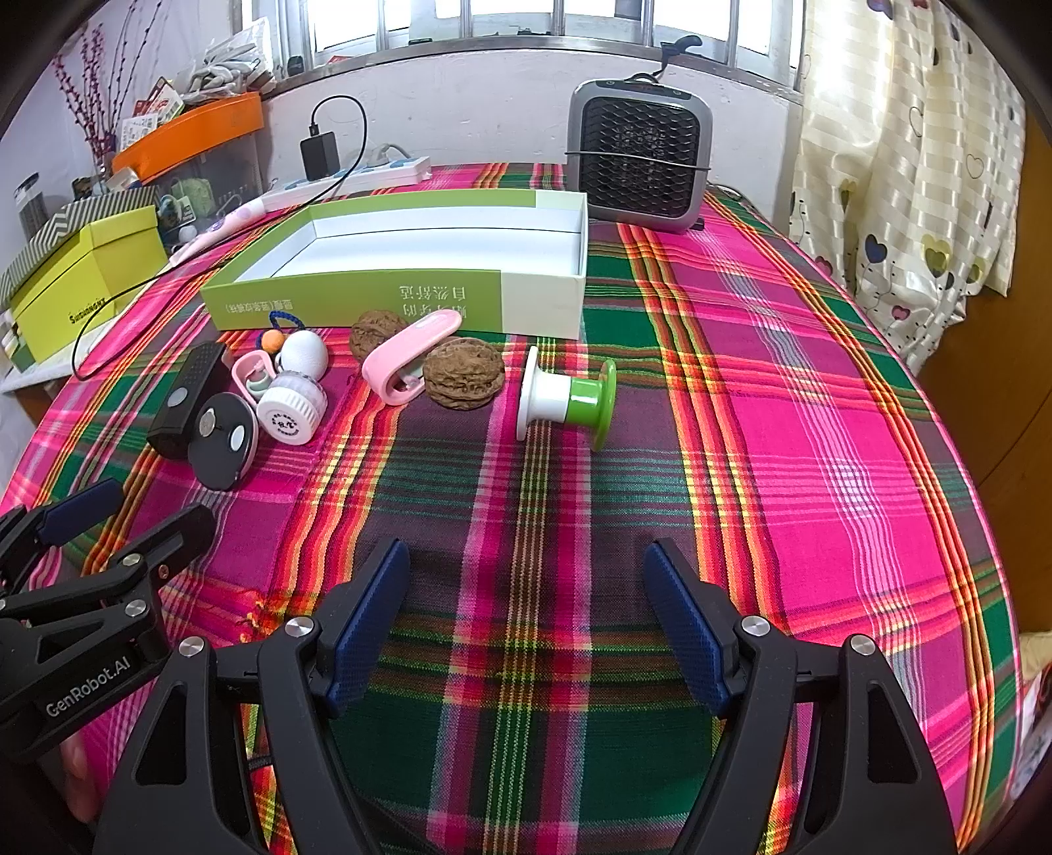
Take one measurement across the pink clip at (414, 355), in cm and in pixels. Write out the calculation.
Real span ≈ 4.7 cm
Endpoints: (373, 391), (461, 317)
Span in pixels = sqrt((461 - 373)^2 + (391 - 317)^2) = 115 px
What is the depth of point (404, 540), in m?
0.125
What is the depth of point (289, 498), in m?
0.133
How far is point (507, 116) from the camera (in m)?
0.474
